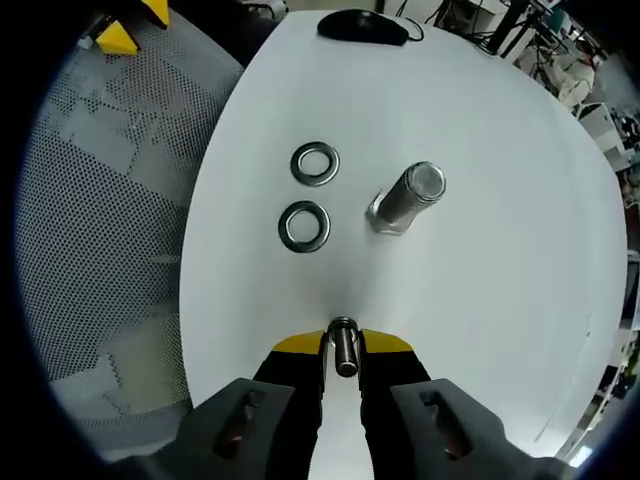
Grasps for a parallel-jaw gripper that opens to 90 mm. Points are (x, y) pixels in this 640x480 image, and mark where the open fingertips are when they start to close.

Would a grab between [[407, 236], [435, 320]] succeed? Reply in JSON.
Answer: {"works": false, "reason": "misses"}

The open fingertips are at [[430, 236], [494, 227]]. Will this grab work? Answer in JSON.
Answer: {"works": false, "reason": "finger_hits_object"}

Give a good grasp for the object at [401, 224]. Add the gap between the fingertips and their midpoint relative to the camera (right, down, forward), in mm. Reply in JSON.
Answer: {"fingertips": [[360, 163], [442, 242]], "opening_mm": 61, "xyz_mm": [37, -19, 106]}

